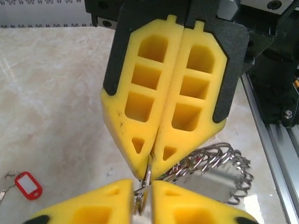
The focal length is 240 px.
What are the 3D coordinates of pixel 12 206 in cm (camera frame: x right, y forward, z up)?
(-17.5, 30.4, -12.1)

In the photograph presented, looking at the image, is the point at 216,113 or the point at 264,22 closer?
the point at 216,113

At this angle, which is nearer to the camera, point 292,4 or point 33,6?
point 292,4

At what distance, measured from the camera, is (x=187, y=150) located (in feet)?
0.324

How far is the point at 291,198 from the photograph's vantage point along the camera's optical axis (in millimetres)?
304

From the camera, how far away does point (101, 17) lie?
13.5cm

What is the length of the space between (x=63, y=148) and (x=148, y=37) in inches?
12.27

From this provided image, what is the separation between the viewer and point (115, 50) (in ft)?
0.311

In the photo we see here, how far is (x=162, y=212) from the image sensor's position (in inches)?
2.70

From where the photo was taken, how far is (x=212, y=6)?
0.096 meters

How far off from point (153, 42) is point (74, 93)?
384mm

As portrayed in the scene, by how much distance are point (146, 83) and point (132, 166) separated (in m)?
0.035

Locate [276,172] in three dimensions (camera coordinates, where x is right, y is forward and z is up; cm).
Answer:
(16.8, 32.7, -8.0)

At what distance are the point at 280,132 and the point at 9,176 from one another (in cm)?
40.4

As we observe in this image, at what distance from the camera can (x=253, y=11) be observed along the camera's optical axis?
0.402 ft

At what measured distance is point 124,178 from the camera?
1.080ft

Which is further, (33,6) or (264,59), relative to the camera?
(33,6)

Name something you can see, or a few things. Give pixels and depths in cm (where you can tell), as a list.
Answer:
- coiled grey keyring (220,152)
- red tag (26,186): 31.8 cm
